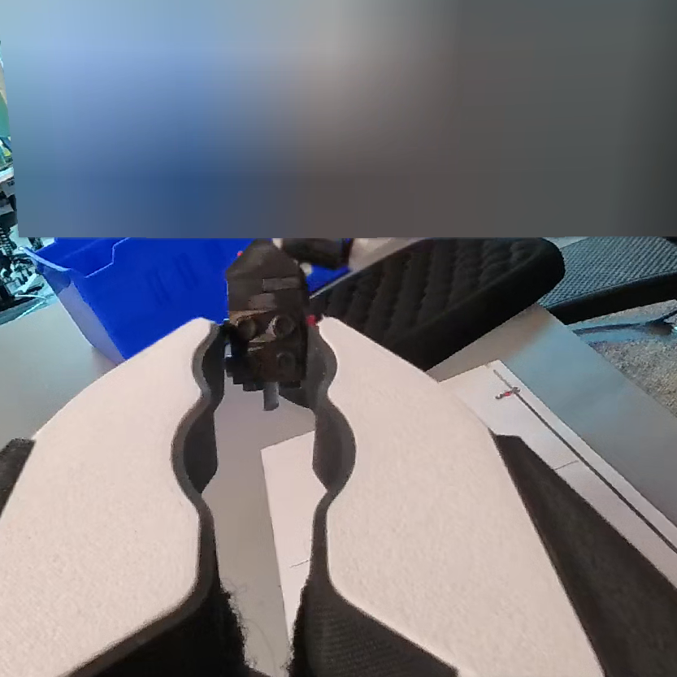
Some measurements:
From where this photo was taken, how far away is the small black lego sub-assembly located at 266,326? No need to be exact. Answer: ~14 cm
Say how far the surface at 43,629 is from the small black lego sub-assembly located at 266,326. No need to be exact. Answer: ~8 cm
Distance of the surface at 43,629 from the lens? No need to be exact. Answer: ~6 cm
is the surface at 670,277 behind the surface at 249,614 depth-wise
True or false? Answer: True
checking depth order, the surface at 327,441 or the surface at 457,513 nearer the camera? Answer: The surface at 457,513
